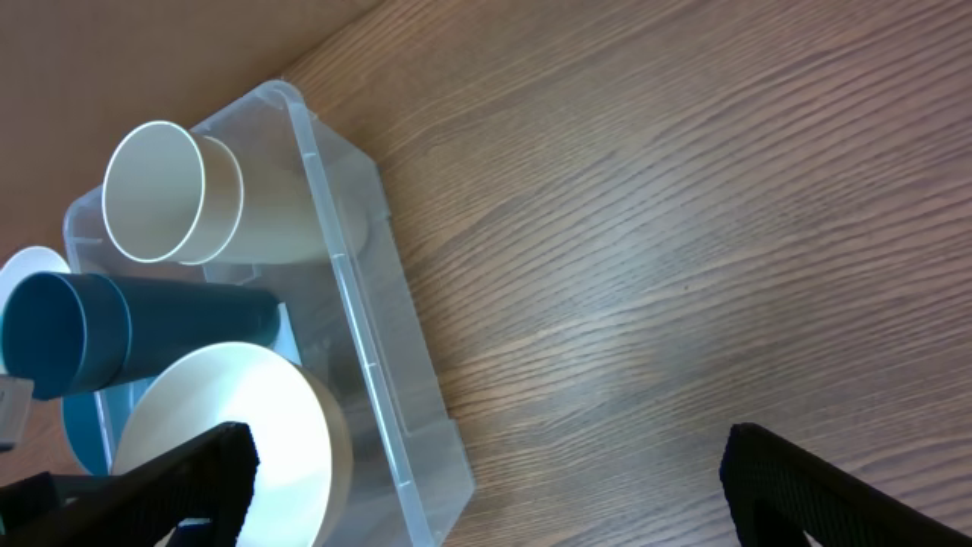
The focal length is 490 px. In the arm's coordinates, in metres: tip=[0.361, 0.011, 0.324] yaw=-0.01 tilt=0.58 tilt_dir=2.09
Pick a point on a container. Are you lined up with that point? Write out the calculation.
Container: at (345, 297)
Going straight down, the gripper lands at: (610, 337)
Offset right in the picture ≈ -0.168 m
Offset up in the picture ≈ 0.032 m
Picture right, in the arm's axes = (cos(yaw), sin(yaw)) = (cos(-0.01), sin(-0.01)) = (1.000, -0.010)
Picture up, in the arm's axes = (-sin(yaw), cos(yaw)) = (0.010, 1.000)
Move = offset right × picture right + offset up × picture up = -0.168 × (1.000, -0.010) + 0.032 × (0.010, 1.000) = (-0.168, 0.034) m
New position = tip + move = (0.361, 0.011) + (-0.168, 0.034) = (0.193, 0.045) m
Length of the move = √((-0.168)² + 0.034²) = 0.171 m
Lined up (within 0.02 m)? 0.171 ≥ 0.02, so no
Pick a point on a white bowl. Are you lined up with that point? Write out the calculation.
White bowl: at (231, 382)
Going straight down, the gripper lands at: (610, 337)
Offset right in the picture ≈ -0.257 m
Offset up in the picture ≈ -0.030 m
Picture right, in the arm's axes = (cos(yaw), sin(yaw)) = (cos(-0.01), sin(-0.01)) = (1.000, -0.010)
Picture up, in the arm's axes = (-sin(yaw), cos(yaw)) = (0.010, 1.000)
Move = offset right × picture right + offset up × picture up = -0.257 × (1.000, -0.010) + (-0.030) × (0.010, 1.000) = (-0.257, -0.027) m
New position = tip + move = (0.361, 0.011) + (-0.257, -0.027) = (0.104, -0.016) m
Length of the move = √((-0.257)² + (-0.027)²) = 0.258 m
Lined up (within 0.02 m)? 0.258 ≥ 0.02, so no
